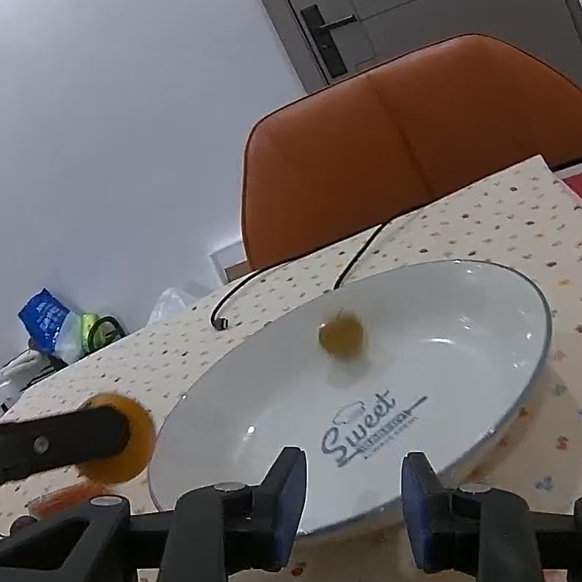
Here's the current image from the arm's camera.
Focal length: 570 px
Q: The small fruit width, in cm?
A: 2.8
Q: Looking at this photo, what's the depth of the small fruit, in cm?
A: 33.5
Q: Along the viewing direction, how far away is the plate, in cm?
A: 29.6
